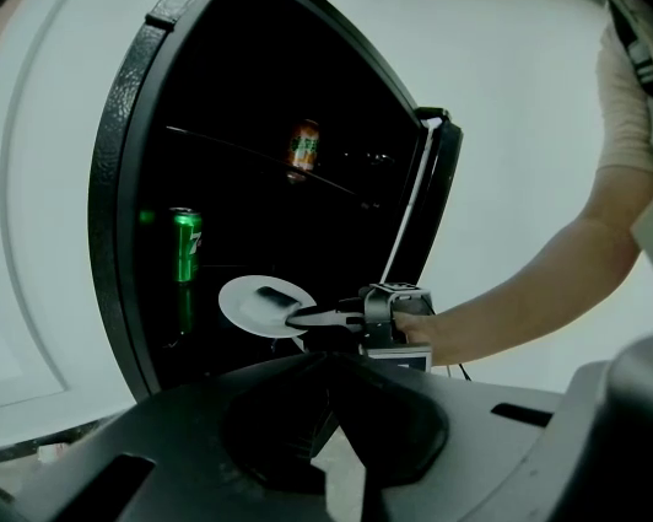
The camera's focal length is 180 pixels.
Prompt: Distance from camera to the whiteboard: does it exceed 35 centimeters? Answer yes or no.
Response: Whiteboard not visible.

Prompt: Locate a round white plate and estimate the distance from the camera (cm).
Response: 249,310, 24 centimeters

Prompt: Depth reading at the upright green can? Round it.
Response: 23 centimeters.

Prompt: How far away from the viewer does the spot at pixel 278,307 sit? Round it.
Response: 26 centimeters.

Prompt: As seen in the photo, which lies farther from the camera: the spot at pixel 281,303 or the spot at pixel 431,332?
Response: The spot at pixel 281,303.

